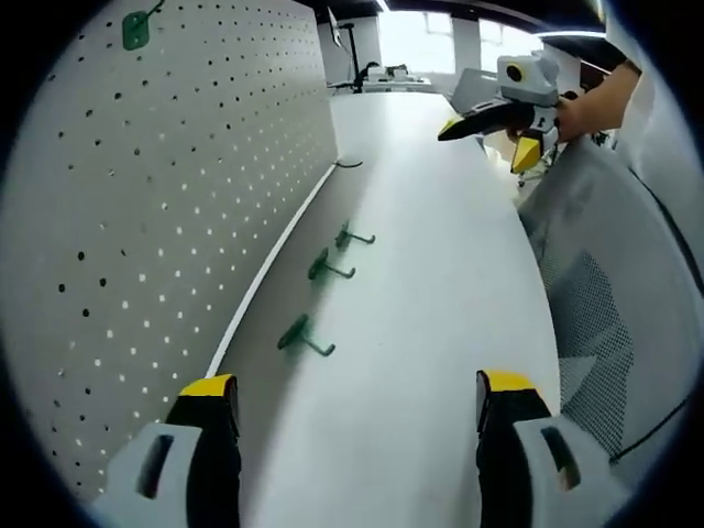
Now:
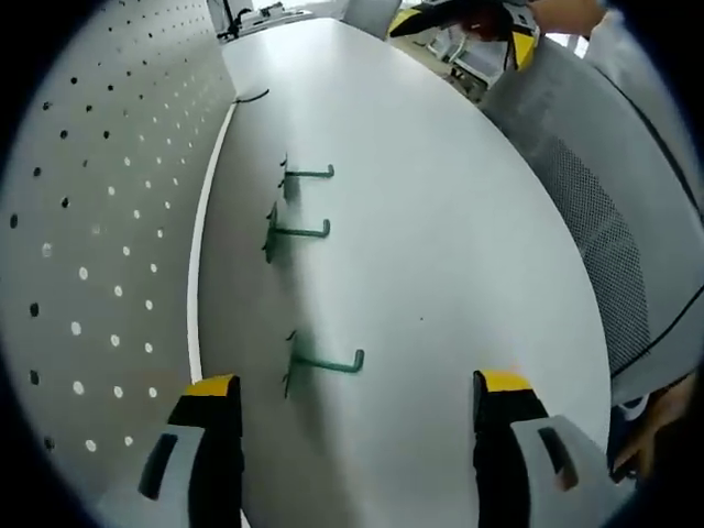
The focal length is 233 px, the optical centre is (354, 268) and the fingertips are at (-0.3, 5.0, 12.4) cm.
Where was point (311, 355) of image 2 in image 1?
[306, 334]
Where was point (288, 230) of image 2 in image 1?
[329, 266]
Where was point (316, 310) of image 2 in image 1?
[322, 313]
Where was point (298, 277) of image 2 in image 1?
[323, 293]
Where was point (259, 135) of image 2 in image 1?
[338, 200]
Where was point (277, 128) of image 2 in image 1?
[353, 199]
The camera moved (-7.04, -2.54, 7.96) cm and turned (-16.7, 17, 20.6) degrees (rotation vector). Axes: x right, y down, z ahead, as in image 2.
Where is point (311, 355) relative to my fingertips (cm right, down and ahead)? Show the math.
Same point in image 1: (306, 334)
Lens distortion: small
Without the rotation = (306, 334) rotated by (16.7, -17, -20.6) degrees = (249, 294)
Parallax in x = 249 - 311 = -62 px
Pixels from centre = 249 - 354 = -105 px
Depth = (focal length × move right - pixels from centre × move ahead) / parallax = (233 × (-7.04) - (-105) × 7.96) / (-62) = (-1640.32 - (-835.8)) / (-62) = -804.52 / (-62) = 13.0 cm
Right of the camera ≈ -2.6 cm
Down from the camera ≈ 5.1 cm
From the fingertips = (right, down, depth) - fingertips = (-2.6, 5.1, 13.0) - (-0.3, 5.0, 12.4) = (-2.3, 0.1, 0.6) cm
Would the fingertips close on that exact spot? maybe
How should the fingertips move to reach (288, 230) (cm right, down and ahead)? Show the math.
Same point in image 1: (329, 266)
Lens distortion: small
Without the rotation = (329, 266) rotated by (16.7, -17, -20.6) degrees = (241, 218)
Parallax in x = 241 - 288 = -47 px
Pixels from centre = 241 - 354 = -113 px
Depth = (focal length × move right - pixels from centre × move ahead) / parallax = (233 × (-7.04) - (-113) × 7.96) / (-47) = (-1640.32 - (-899.48)) / (-47) = -740.84 / (-47) = 15.8 cm
Right of the camera ≈ -4.6 cm
Down from the camera ≈ -2.7 cm
From the fingertips = (right, down, depth) - fingertips = (-4.6, -2.7, 15.8) - (-0.3, 5.0, 12.4) = (-4.3, -7.7, 3.4) cm
Would the fingertips close on that exact spot? no
